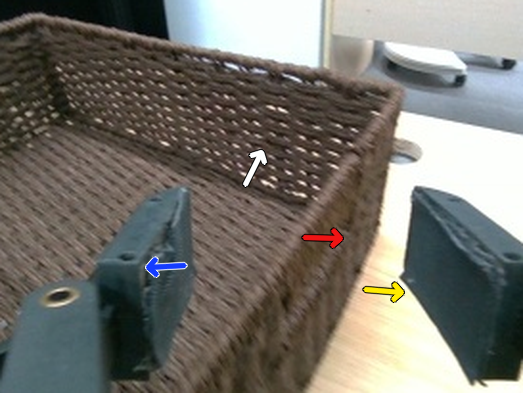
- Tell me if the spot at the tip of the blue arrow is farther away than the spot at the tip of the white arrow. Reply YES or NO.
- NO
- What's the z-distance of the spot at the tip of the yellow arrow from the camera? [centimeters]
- 28.5 centimeters
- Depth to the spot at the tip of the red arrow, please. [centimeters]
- 22.3 centimeters
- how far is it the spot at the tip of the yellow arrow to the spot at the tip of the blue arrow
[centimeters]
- 24.7 centimeters
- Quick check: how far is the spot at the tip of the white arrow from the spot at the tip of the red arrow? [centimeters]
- 14.2 centimeters
